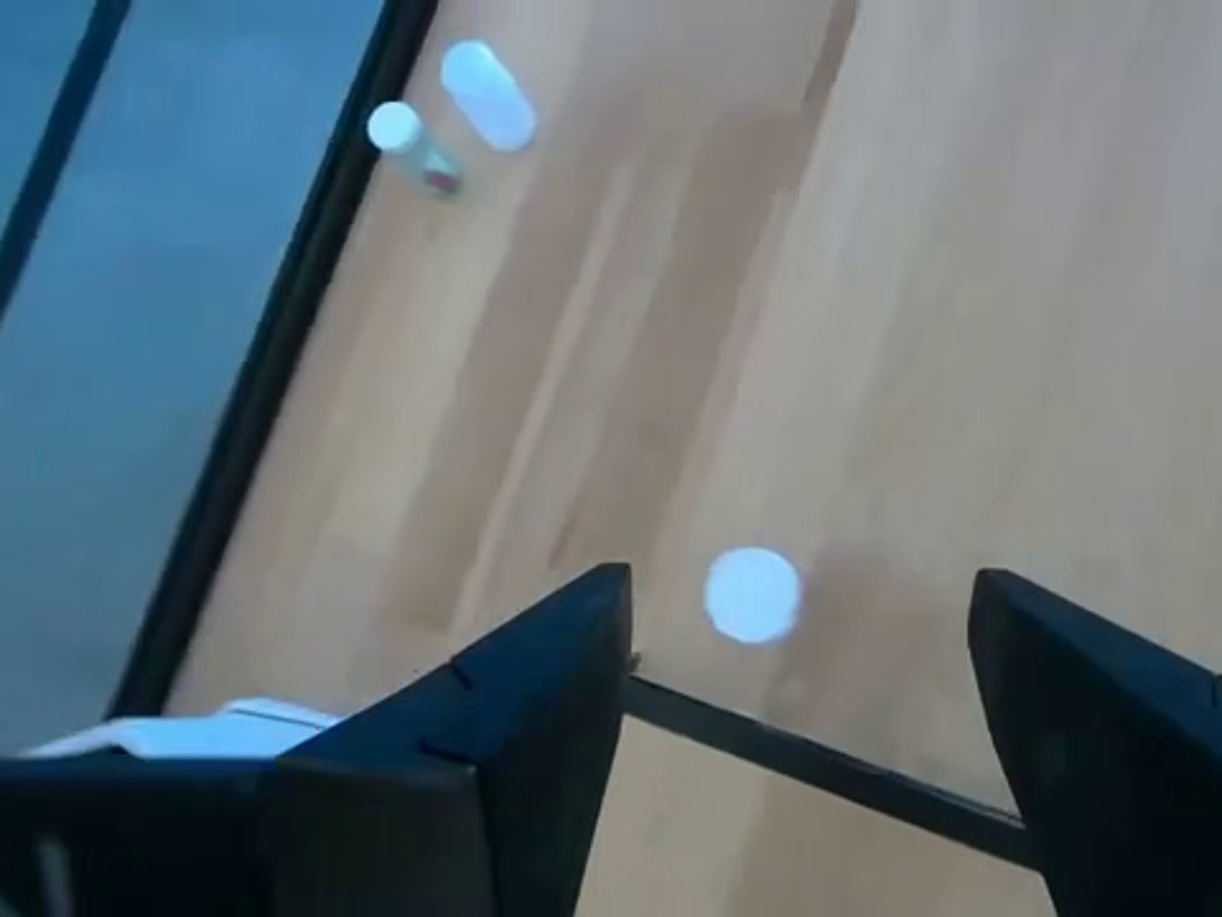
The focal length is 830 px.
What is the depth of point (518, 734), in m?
0.063
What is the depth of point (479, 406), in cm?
47.0
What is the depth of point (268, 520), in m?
0.475
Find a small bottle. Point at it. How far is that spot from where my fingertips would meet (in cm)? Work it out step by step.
Where the fingertips would meet: at (807, 610), depth ≈ 11.0 cm
Small bottle: at (398, 136), depth ≈ 43.3 cm
Forward = object depth − fingertip depth = 43.3 − 11.0 = 32.3 cm
Right of the fingertips ≈ -18.6 cm
Down from the fingertips ≈ -19.3 cm
Straight-line distance = √(forward² + right² + down²) = √(32.3² + (-18.6)² + (-19.3)²) = 42.0 cm
